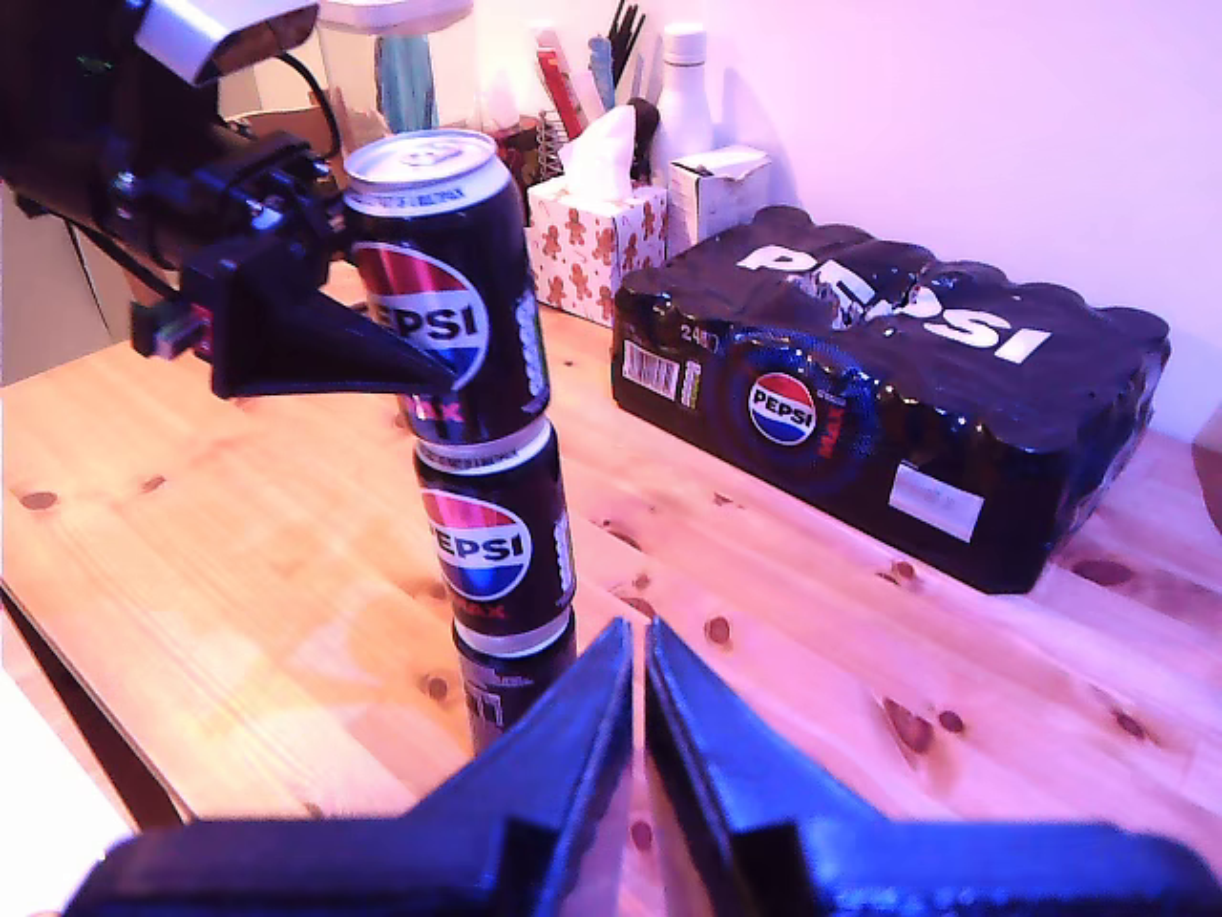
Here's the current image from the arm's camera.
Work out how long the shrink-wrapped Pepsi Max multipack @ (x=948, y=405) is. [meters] Around 0.38 meters.
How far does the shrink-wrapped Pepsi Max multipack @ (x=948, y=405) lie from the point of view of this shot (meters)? Around 0.58 meters.
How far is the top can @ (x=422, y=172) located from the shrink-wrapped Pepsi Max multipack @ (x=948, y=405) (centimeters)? Around 40 centimeters.
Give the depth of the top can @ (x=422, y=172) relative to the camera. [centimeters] Around 30 centimeters.
